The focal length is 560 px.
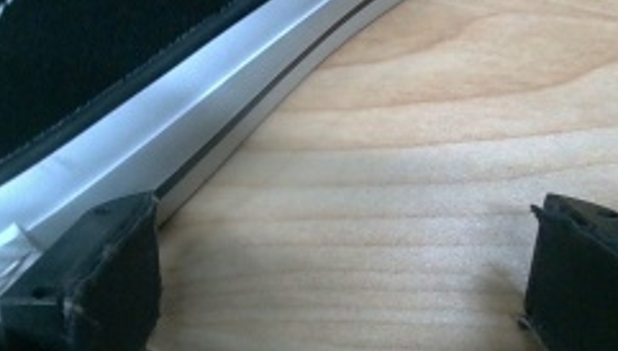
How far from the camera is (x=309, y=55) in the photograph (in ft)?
0.404

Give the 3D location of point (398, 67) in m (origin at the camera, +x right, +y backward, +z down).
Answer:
(0.021, -0.135, -0.025)

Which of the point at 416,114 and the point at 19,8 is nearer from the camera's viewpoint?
the point at 19,8

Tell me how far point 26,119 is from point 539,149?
0.336ft

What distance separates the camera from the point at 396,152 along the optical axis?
0.124 m

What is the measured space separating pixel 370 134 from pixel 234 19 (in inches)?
1.55

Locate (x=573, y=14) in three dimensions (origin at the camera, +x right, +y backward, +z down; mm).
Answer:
(66, -144, -40)

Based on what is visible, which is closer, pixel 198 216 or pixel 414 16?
pixel 198 216

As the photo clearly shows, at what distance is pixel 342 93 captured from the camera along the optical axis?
0.429 feet

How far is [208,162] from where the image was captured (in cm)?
11.6

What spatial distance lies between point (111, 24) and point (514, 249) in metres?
0.088

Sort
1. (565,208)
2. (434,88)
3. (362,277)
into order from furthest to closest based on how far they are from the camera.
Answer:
(434,88), (362,277), (565,208)

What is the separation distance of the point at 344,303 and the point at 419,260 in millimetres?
18

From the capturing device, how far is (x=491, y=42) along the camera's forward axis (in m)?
0.139

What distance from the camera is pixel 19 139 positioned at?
8.0 cm

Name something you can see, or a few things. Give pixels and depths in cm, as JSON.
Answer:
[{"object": "sneaker", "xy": [3, 55], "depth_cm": 9.1}]

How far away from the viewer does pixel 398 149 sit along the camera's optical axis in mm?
124

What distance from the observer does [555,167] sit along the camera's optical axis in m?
0.123
